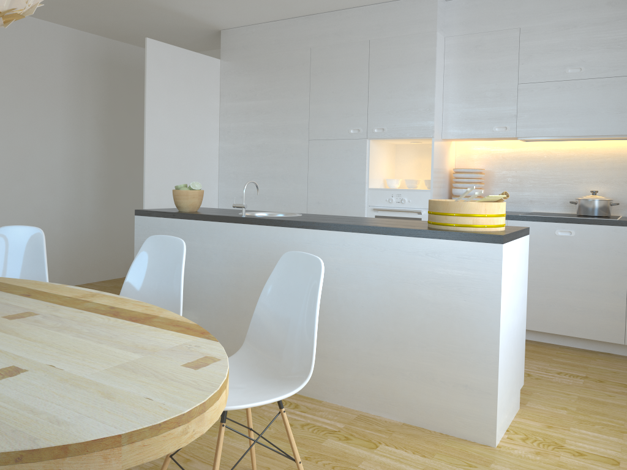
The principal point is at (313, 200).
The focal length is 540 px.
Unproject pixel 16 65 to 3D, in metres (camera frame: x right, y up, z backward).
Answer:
(-2.83, 1.29, -5.16)

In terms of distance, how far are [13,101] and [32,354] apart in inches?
180

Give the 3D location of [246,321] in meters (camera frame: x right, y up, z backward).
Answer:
(-0.39, -0.70, -3.15)

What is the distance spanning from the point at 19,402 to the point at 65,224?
5.03 meters

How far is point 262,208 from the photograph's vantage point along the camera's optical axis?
533cm

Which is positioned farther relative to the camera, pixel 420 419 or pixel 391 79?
pixel 391 79

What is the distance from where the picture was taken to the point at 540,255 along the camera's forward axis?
3982 mm

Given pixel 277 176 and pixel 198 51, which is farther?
pixel 198 51

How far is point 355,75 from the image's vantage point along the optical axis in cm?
476

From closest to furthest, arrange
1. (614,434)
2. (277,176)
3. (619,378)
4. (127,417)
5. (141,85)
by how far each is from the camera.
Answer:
(127,417), (614,434), (619,378), (277,176), (141,85)

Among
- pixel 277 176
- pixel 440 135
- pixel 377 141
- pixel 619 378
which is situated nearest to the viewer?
pixel 619 378

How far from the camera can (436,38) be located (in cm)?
437

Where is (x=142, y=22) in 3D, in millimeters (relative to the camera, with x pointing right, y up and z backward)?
(-1694, 1767, -5363)

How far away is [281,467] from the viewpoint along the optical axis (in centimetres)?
220

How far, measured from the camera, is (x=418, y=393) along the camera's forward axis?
2599 millimetres

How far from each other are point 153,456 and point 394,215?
3.78 m

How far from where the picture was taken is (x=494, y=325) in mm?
2404

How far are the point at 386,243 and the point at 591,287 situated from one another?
200 cm

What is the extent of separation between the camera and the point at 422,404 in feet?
8.50

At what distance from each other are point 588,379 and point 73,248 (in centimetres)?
491

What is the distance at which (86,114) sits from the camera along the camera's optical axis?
19.1 ft

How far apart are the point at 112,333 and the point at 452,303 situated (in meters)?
1.56

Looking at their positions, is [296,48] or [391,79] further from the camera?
[296,48]
